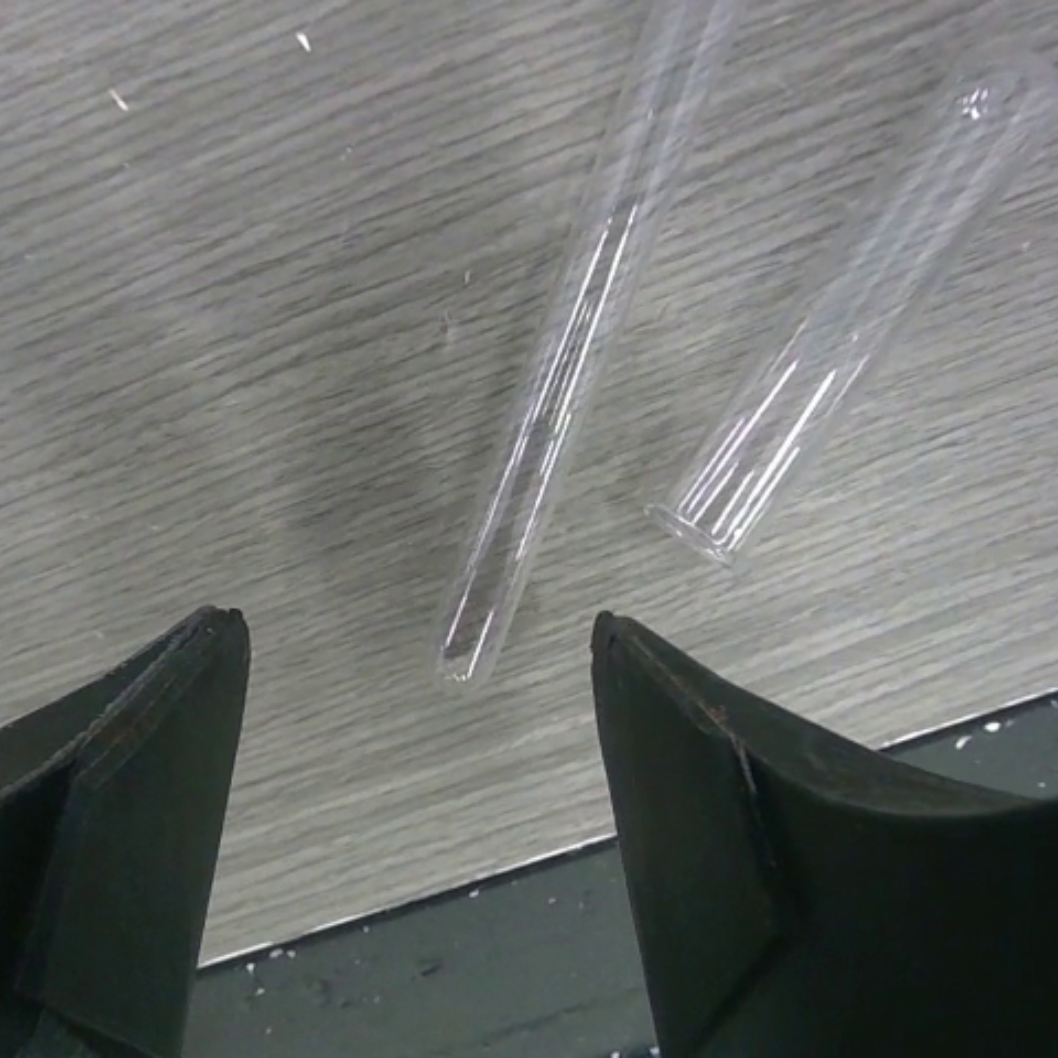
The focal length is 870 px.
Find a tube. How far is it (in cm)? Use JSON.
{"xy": [999, 100], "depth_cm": 15.6}
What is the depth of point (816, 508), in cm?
17.4
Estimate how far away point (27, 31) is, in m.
0.151
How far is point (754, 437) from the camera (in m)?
0.171
